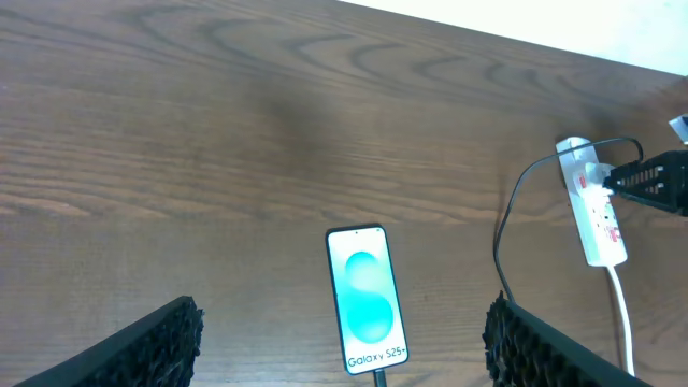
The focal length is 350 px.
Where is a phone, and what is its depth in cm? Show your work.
Position in the image: (363, 286)
Opposite edges: (334, 303), (396, 293)
Size in pixels = sqrt((396 - 334)^2 + (303 - 293)^2) = 63 px
Real size ≈ 7.4 cm
Depth = focal length * real size / size in pixels = 350 * 7.4 / 63 = 41.1 cm
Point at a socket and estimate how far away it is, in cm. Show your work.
Position in the image: (584, 171)
Opposite edges: (581, 150), (612, 265)
Size in pixels = sqrt((612 - 581)^2 + (265 - 150)^2) = 119 px
Real size ≈ 18.1 cm
Depth = focal length * real size / size in pixels = 350 * 18.1 / 119 = 53.2 cm
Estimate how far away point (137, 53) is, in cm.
41.4
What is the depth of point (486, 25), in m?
0.61
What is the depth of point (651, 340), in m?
0.52
